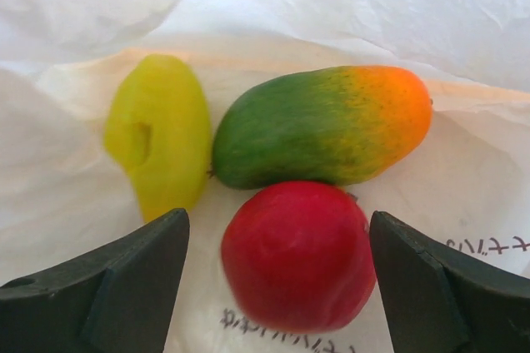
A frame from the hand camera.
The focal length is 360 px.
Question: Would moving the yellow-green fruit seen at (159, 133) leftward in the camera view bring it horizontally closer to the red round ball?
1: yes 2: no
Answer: 2

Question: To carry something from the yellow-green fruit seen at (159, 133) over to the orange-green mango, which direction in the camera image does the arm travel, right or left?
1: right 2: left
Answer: 1

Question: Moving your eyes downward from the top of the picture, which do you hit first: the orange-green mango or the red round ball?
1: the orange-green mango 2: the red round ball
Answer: 1

